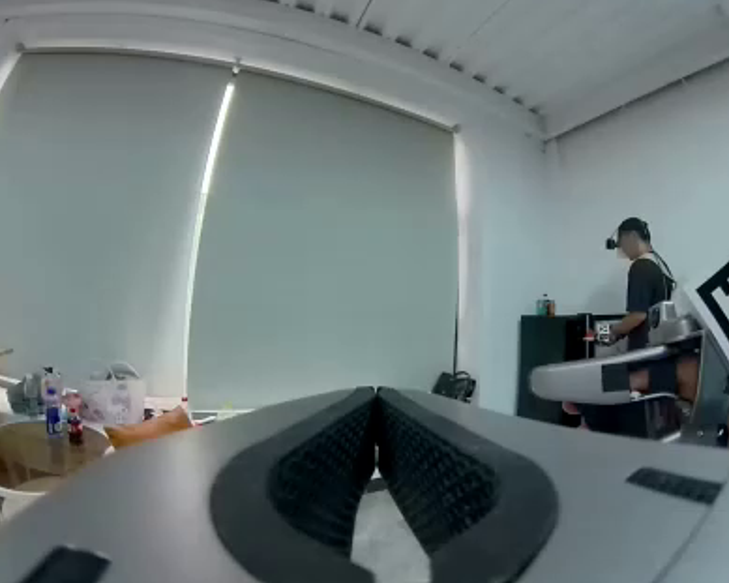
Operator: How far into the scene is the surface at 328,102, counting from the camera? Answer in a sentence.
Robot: The camera sees the surface at 328,102 at a depth of 1.65 m.
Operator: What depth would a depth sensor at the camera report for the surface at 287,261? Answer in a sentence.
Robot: Seen from the camera, the surface at 287,261 lies at a depth of 1.57 m.
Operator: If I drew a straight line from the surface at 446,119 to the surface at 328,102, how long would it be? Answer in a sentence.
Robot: From the surface at 446,119 to the surface at 328,102 it is 0.98 m.
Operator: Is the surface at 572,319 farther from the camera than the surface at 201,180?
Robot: yes
